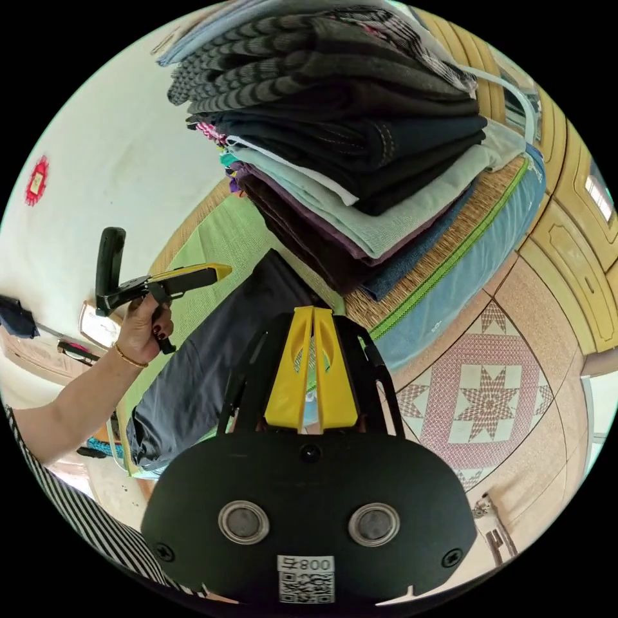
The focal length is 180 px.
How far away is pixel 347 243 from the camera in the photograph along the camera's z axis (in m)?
0.161

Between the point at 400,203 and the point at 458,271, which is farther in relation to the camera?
the point at 458,271

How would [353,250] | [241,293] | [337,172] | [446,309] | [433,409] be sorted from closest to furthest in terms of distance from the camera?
[337,172] < [353,250] < [446,309] < [241,293] < [433,409]

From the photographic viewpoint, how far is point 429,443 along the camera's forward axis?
1.557 feet

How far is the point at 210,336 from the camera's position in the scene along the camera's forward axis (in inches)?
12.18

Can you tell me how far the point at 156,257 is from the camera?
2.359 ft

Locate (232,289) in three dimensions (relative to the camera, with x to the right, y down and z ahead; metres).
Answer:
(-0.159, -0.049, 0.344)

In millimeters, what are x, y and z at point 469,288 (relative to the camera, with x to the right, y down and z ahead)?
(250, -39, 218)

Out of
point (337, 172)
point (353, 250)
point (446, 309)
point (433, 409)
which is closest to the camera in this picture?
point (337, 172)

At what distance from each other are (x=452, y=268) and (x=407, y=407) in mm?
582

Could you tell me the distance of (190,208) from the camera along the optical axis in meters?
0.676

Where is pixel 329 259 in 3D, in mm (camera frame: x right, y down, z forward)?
(19, -56, 180)

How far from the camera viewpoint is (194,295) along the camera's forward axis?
403 millimetres

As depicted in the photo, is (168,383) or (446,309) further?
(168,383)

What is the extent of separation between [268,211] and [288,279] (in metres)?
0.115

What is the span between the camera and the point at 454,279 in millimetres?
194

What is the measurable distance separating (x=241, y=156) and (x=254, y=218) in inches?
6.68

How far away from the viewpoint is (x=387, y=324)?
203mm

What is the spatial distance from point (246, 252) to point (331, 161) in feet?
0.997

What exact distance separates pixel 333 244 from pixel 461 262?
0.176 meters

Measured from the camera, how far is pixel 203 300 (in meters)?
0.379

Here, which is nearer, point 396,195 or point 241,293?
point 396,195

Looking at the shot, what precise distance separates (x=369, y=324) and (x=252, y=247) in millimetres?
288
